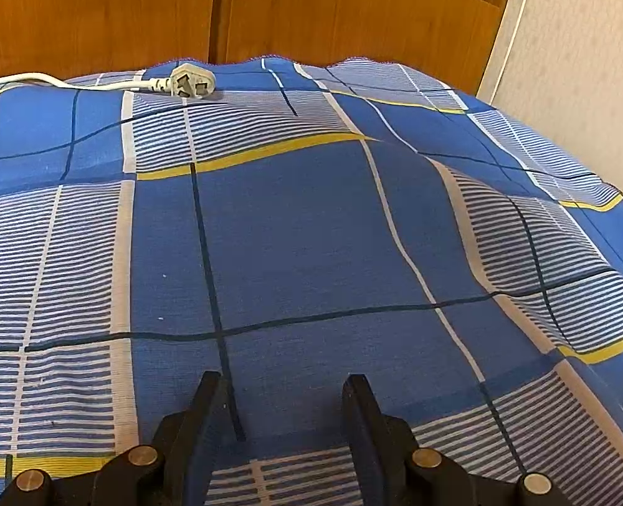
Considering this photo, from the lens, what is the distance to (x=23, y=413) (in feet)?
0.290

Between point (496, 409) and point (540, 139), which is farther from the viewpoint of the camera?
point (540, 139)

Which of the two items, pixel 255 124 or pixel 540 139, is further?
pixel 540 139

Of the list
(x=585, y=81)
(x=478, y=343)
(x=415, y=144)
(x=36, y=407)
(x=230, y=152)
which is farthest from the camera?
(x=585, y=81)

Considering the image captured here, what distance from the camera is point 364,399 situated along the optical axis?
98mm

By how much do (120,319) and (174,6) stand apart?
13.42 inches

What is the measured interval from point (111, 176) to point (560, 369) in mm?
241

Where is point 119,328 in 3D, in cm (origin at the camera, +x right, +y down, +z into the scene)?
(-6.8, 2.6, 12.2)

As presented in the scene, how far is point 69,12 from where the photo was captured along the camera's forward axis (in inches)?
10.60

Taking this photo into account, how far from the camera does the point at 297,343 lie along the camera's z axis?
13.4 centimetres

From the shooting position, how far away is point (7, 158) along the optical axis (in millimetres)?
186

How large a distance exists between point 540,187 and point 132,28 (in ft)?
1.381

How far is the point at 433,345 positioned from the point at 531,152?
1.031ft

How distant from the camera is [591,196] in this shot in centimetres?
32.1

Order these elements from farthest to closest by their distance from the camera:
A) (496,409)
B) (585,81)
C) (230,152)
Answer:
(585,81), (230,152), (496,409)

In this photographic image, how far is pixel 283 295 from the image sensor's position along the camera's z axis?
149 mm

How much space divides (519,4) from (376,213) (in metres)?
0.477

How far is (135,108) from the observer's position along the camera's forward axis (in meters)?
0.209

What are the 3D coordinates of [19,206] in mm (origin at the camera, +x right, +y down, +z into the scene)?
(-152, -28, 158)

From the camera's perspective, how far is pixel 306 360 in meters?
0.130

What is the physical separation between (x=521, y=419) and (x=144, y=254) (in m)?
0.167

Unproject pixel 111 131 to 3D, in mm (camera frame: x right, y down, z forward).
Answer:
(-120, -77, 203)

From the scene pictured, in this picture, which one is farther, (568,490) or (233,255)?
(233,255)
